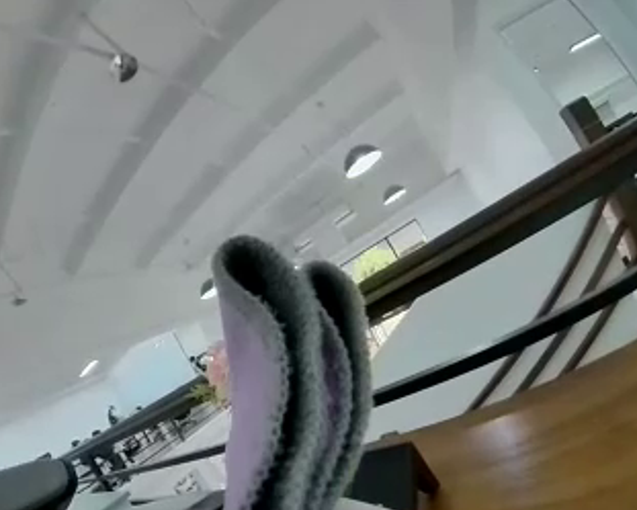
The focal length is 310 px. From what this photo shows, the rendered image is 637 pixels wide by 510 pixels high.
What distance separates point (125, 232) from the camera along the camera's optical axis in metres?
4.611

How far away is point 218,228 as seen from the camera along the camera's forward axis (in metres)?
5.767

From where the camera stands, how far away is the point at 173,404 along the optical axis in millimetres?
946

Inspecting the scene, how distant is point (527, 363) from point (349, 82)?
4.226 metres

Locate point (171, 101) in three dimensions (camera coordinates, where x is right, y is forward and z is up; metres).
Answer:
(-1.670, 3.504, 1.941)

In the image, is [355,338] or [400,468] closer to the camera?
[355,338]

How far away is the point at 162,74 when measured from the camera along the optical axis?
3.192 m

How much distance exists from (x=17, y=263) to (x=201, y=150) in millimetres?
3273

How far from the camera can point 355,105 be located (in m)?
4.847

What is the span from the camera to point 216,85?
3.656 metres

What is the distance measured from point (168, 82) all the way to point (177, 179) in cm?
151.7

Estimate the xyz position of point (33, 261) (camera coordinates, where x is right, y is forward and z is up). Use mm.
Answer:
(-4296, 3663, 183)

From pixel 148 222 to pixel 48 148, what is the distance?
2106 mm

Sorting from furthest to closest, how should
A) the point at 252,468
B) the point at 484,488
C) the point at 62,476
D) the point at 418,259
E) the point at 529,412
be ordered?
the point at 418,259 → the point at 529,412 → the point at 484,488 → the point at 62,476 → the point at 252,468

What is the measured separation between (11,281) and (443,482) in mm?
5914

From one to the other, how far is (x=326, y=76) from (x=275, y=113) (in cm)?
85.8

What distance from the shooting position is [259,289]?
3.40 inches

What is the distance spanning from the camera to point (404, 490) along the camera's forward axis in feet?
1.110

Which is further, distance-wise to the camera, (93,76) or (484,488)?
(93,76)

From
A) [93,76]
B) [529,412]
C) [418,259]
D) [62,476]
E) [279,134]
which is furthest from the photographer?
[279,134]

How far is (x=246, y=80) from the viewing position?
3.831 m

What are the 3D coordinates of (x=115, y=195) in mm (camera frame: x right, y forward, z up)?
(-2835, 4005, 1000)
